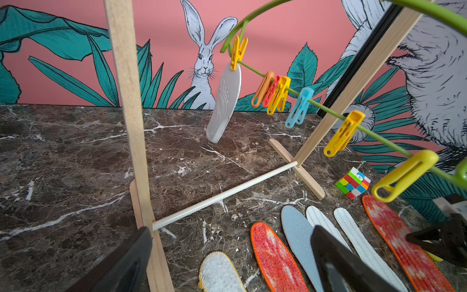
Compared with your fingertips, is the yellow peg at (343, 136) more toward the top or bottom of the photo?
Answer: Top.
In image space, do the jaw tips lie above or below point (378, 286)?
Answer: Above.
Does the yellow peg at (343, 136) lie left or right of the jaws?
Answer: right
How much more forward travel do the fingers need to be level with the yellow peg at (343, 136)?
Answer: 11.1 cm forward.
